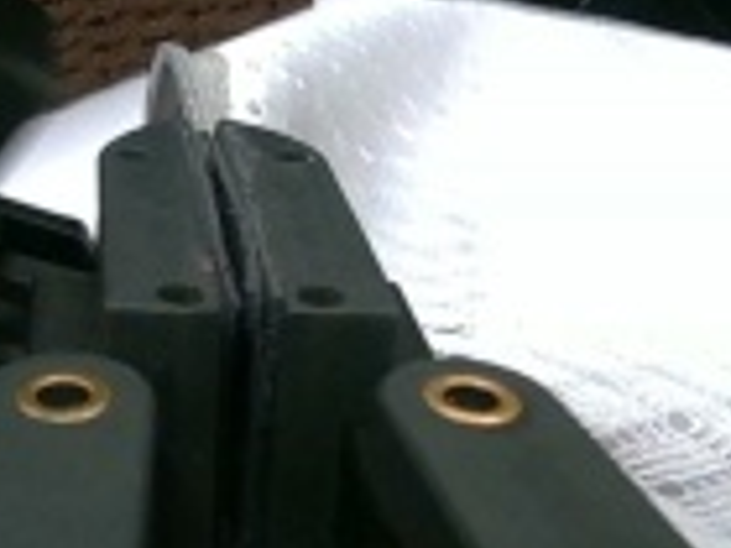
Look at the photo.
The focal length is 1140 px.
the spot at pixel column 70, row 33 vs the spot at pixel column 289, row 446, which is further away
the spot at pixel column 70, row 33

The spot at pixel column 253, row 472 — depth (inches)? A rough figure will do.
roughly 4 inches

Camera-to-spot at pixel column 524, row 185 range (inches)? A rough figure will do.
roughly 16 inches

